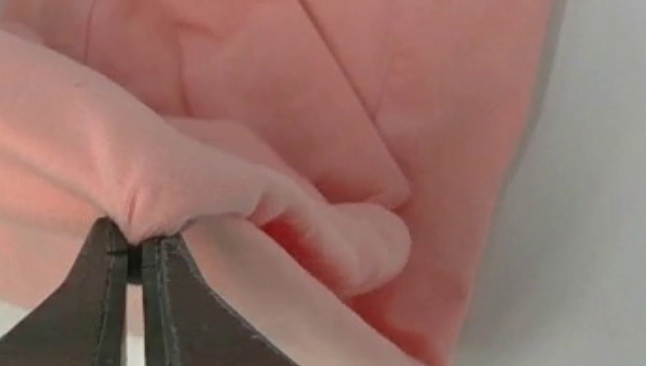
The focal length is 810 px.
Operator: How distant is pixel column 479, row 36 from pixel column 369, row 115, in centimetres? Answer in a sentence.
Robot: The vector from pixel column 369, row 115 to pixel column 479, row 36 has a length of 5.2cm.
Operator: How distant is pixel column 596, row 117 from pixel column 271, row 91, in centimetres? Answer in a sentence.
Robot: The vector from pixel column 271, row 91 to pixel column 596, row 117 has a length of 12.3cm.
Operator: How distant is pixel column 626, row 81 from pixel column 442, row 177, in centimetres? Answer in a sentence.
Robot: The vector from pixel column 442, row 177 to pixel column 626, row 81 has a length of 7.5cm.
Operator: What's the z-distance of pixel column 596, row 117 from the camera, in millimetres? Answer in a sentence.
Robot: Pixel column 596, row 117 sits 327mm from the camera.
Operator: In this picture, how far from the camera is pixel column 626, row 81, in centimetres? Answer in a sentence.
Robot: Pixel column 626, row 81 sits 32.7cm from the camera.
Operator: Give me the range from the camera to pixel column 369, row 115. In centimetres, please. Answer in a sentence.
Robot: Pixel column 369, row 115 sits 33.5cm from the camera.
